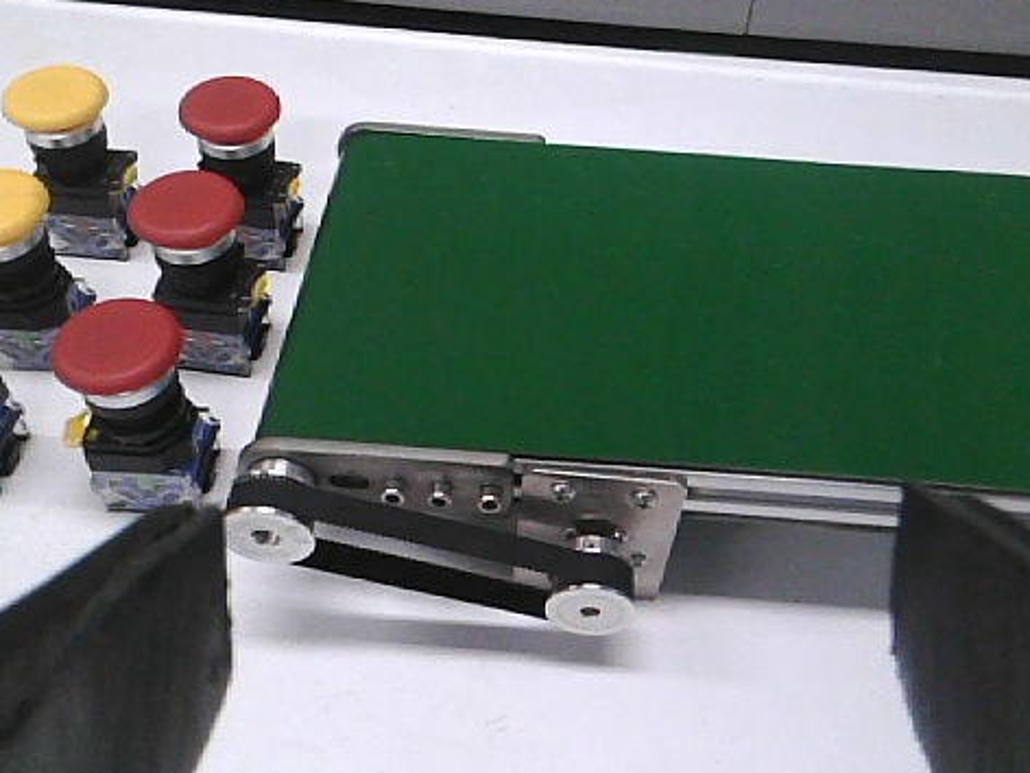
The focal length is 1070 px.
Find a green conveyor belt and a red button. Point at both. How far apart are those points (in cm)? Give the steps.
Green conveyor belt: at (642, 308), depth ≈ 35.8 cm
Red button: at (118, 346), depth ≈ 33.1 cm
Gap in the image plane ≈ 16.4 cm
Depth gap = 35.8 − 33.1 = 2.7 cm
Straight-line distance = √(gap in the image plane² + depth gap²) = √(16.4² + 2.7²) = 16.6 cm
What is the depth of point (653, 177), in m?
0.406
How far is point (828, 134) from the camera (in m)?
0.542
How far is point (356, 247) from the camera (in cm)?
37.2
